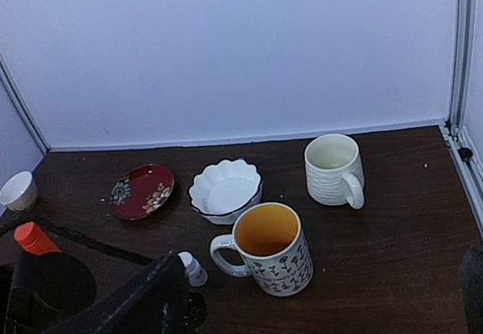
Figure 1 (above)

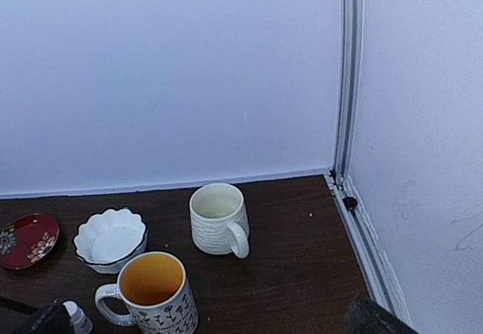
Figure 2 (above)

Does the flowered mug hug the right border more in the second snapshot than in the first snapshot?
no
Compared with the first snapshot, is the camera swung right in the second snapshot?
yes
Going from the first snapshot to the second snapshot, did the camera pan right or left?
right
